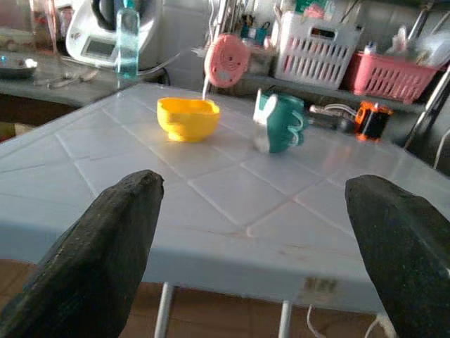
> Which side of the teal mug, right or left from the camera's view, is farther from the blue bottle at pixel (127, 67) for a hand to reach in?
Right
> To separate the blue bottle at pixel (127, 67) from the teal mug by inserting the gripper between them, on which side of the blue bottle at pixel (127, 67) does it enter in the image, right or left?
Right
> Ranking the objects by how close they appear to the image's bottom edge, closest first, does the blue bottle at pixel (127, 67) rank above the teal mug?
No
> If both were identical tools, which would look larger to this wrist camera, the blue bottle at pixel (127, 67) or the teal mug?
The teal mug
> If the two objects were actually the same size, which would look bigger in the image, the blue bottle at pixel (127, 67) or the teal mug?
The teal mug
